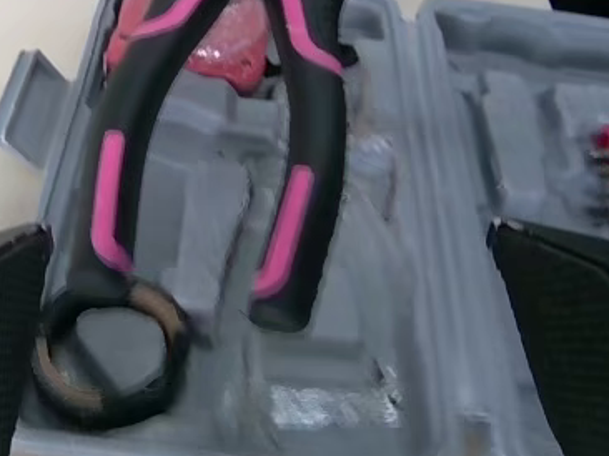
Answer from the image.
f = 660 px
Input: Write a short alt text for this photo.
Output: A hand tool and a black ring-shaped item lie in an open grey plastic case.
Input: Could you estimate how far the surface at x=305, y=346 is from the camera, in centimeters? Use a full sentence.
Output: The picture puts the surface at x=305, y=346 at a depth of 18.9 cm.
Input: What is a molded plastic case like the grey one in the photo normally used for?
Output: Storing and carrying tools
Input: Along the viewing direction, how far away is the surface at x=19, y=95, in centimeters? Use a full sentence.
Output: Seen from the camera, the surface at x=19, y=95 lies at a depth of 19.0 cm.
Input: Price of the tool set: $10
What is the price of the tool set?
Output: $10
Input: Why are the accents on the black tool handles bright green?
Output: The accents on the black handles are pink, not green.
